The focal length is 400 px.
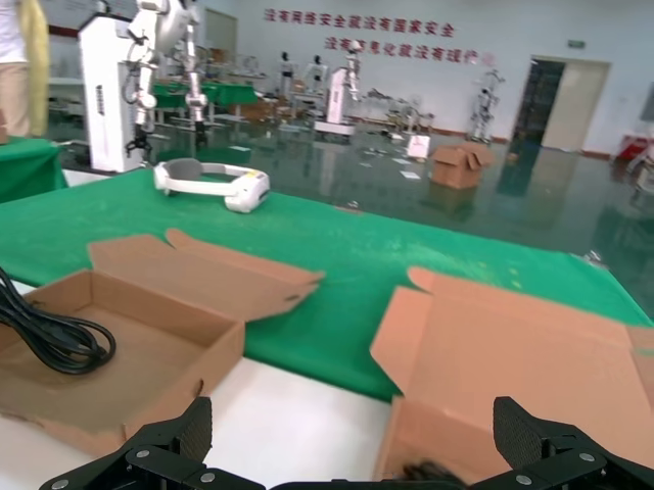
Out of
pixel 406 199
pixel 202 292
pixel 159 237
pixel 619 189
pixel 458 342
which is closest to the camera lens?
pixel 458 342

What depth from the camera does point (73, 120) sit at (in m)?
5.001

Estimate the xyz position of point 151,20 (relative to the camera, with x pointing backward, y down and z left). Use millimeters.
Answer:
(-2124, -1213, 950)

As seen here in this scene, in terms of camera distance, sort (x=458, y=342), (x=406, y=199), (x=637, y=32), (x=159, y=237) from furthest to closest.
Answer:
1. (x=637, y=32)
2. (x=406, y=199)
3. (x=159, y=237)
4. (x=458, y=342)

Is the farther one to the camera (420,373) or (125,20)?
(125,20)

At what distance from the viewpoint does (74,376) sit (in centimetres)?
41.9

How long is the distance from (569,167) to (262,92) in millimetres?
4756

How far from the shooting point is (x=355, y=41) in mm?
5811

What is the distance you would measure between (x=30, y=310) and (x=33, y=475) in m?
0.172

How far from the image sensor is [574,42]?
17.031ft

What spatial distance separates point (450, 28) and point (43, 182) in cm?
589.1

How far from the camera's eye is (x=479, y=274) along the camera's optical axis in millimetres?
730

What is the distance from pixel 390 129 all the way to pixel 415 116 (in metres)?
0.410

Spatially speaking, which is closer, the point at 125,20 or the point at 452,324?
the point at 452,324

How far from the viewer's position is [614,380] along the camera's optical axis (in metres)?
0.408

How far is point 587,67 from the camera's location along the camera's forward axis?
204.61 inches

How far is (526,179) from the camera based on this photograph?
444.6cm

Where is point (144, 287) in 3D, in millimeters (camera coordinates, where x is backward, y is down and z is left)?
(-505, 52, 233)

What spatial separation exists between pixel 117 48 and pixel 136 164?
2.233 feet

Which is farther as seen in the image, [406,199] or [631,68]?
[631,68]

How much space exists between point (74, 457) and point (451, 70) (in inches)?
253.28

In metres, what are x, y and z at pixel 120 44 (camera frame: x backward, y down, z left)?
(-2.305, -1.180, 1.215)

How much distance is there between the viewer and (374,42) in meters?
6.049
